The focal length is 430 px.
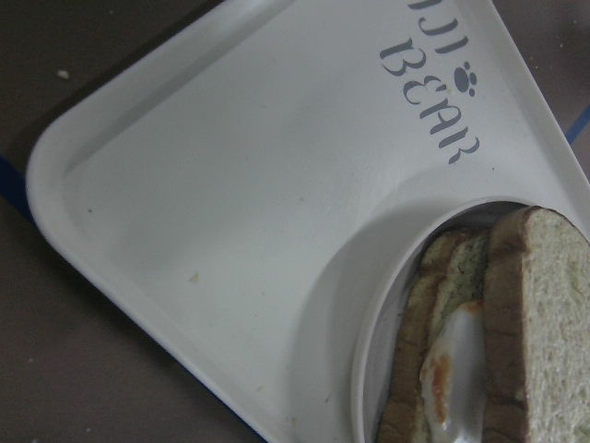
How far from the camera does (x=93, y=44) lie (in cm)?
16.9

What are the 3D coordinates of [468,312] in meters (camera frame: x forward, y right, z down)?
(0.206, 0.083, 0.042)

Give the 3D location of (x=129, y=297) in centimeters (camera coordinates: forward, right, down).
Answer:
(16.8, -6.5, 2.9)

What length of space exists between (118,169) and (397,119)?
0.150 m

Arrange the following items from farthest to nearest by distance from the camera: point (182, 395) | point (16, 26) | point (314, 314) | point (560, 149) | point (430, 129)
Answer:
1. point (560, 149)
2. point (430, 129)
3. point (314, 314)
4. point (182, 395)
5. point (16, 26)

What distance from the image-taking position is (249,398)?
19.3 cm

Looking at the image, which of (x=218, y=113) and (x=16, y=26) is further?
(x=218, y=113)

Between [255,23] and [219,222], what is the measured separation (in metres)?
0.095

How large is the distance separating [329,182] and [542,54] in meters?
0.204

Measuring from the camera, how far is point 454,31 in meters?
0.263

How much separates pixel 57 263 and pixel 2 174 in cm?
3.8

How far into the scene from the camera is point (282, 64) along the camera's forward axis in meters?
0.208

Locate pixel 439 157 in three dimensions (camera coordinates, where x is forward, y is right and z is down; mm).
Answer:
(254, 85, -40)

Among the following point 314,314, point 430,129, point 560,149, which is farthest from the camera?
point 560,149

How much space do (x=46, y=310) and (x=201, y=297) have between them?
59 millimetres

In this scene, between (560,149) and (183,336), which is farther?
(560,149)

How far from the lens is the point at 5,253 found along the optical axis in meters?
0.158

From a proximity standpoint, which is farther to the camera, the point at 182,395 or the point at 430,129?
the point at 430,129

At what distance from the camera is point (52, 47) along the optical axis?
16.2 cm

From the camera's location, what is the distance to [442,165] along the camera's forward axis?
255 mm

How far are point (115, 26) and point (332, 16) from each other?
0.107m

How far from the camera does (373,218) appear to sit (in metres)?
0.232

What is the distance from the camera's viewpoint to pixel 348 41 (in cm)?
22.6
